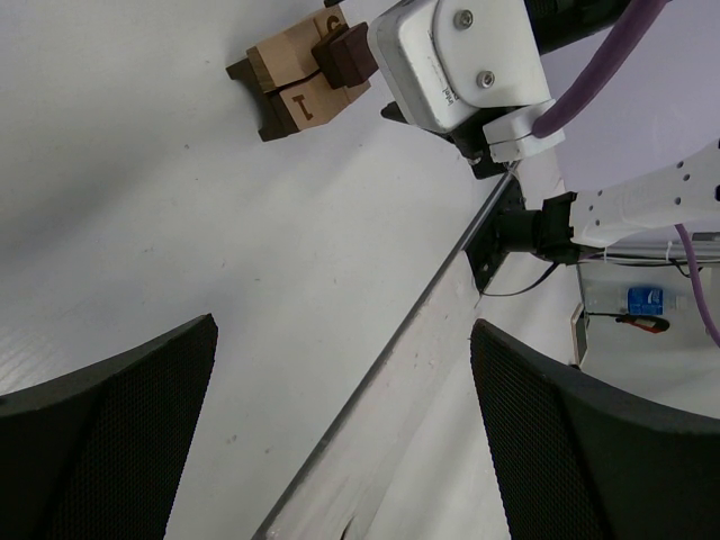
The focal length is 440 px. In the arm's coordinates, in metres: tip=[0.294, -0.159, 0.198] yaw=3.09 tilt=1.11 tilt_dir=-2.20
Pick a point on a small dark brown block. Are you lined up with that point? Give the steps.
Small dark brown block: at (351, 53)
Where the gripper would land if lowered vertically: (128, 291)
Error right in the picture ≈ 0.097 m
Error up in the picture ≈ 0.152 m
Picture right, in the arm's axes = (cos(yaw), sin(yaw)) = (cos(3.09), sin(3.09)) = (-0.999, 0.052)
Picture up, in the arm's axes = (-sin(yaw), cos(yaw)) = (-0.052, -0.999)
Move = error right × picture right + error up × picture up = 0.097 × (-0.999, 0.052) + 0.152 × (-0.052, -0.999) = (-0.105, -0.147) m
Target = tip + move = (0.294, -0.159) + (-0.105, -0.147) = (0.189, -0.306) m
Length of the move = √((-0.105)² + (-0.147)²) = 0.181 m
Lined up (within 0.02 m)? 0.181 ≥ 0.02, so no
